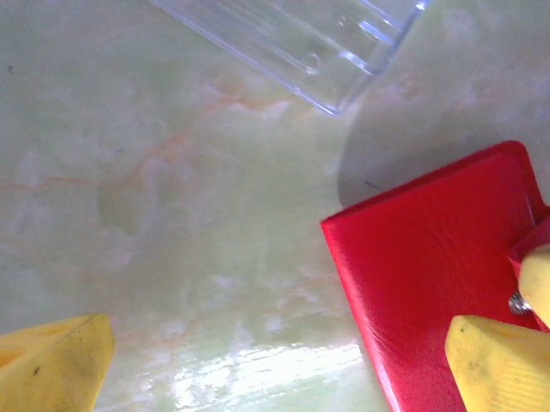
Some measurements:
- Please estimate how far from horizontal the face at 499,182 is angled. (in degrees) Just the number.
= 7
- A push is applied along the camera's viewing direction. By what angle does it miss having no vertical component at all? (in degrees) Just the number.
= 84
